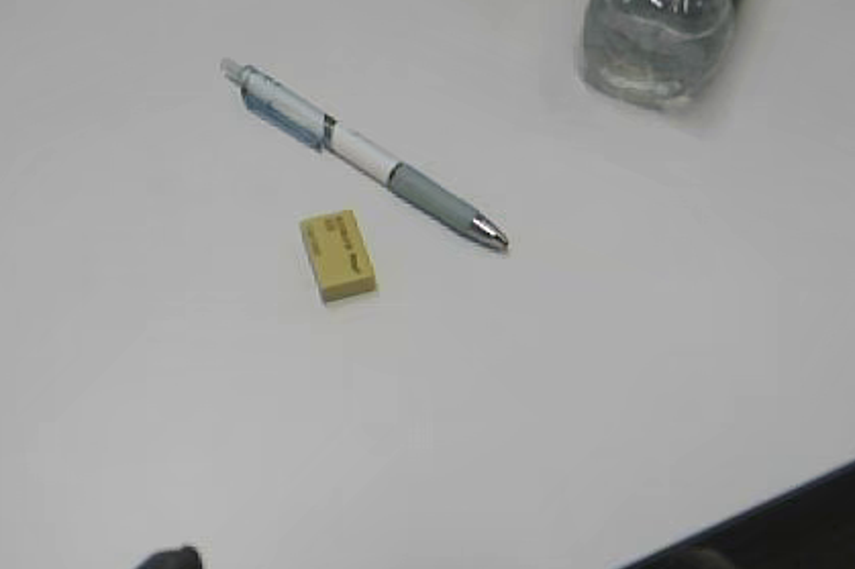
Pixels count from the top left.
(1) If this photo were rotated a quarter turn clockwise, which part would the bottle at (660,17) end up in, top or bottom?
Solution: bottom
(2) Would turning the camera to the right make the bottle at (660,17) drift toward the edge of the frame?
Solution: no
